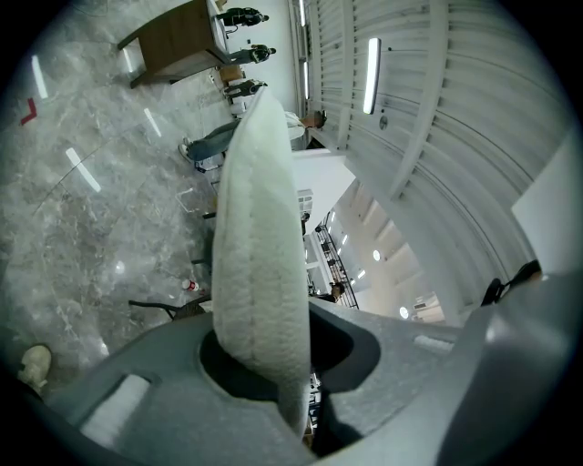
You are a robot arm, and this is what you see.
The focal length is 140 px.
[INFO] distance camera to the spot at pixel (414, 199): 158.5 centimeters
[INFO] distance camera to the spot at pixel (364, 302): 548.6 centimeters
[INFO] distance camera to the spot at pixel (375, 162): 218.5 centimeters
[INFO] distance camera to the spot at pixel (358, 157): 265.4 centimeters
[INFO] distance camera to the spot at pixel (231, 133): 123.5 centimeters
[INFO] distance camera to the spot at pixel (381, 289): 552.4 centimeters
